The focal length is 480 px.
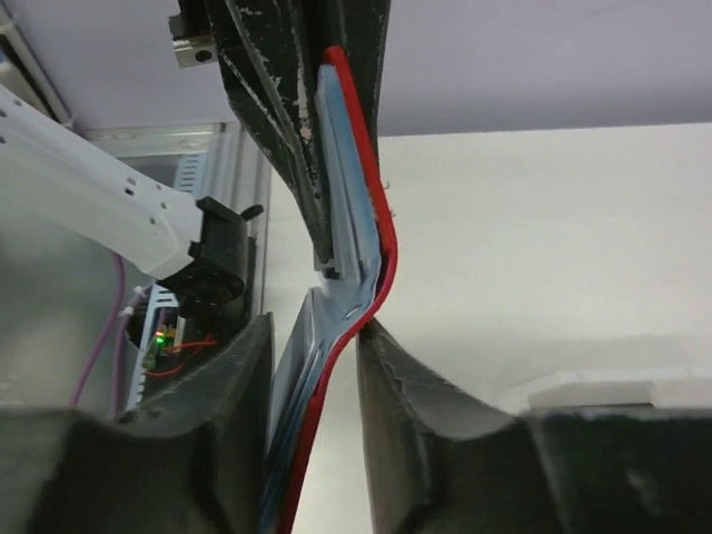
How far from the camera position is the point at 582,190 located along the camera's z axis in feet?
2.036

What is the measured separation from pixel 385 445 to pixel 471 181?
0.585 meters

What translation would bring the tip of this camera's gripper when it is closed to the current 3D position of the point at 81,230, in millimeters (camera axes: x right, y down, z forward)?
(-191, -44, 193)

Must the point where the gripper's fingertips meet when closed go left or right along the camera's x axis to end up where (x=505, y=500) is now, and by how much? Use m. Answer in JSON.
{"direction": "right", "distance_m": 0.024}

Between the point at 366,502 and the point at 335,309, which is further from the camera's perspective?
the point at 366,502

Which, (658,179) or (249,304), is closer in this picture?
(249,304)

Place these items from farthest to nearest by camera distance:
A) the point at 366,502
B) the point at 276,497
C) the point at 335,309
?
the point at 366,502 → the point at 335,309 → the point at 276,497

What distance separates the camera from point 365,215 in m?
0.126

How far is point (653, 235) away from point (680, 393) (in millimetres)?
216

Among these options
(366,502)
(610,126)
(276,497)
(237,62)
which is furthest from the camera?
(610,126)

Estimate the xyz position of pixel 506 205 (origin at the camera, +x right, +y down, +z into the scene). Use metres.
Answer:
(0.184, -0.076, 0.607)

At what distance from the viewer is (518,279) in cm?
54.9

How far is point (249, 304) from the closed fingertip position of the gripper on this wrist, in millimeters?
387

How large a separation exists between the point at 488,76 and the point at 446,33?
3.56 inches

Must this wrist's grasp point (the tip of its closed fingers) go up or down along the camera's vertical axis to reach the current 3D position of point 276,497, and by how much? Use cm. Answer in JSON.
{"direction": "down", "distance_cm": 3.8}

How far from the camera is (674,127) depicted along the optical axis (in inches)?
26.85

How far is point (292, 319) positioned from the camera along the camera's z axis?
520 millimetres

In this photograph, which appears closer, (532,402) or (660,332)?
(532,402)

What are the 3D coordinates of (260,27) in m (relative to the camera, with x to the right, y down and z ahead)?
(-0.025, -0.063, 0.124)

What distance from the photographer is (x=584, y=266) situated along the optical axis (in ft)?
1.833

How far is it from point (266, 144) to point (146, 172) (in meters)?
0.538

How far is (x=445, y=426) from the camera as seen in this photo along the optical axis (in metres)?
0.067

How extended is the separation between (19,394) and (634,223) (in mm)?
713

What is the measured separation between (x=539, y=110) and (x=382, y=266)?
2.198 feet

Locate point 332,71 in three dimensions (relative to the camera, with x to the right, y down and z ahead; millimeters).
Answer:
(-6, -51, 126)

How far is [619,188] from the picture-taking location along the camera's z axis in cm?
62.2

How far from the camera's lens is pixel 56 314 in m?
0.520
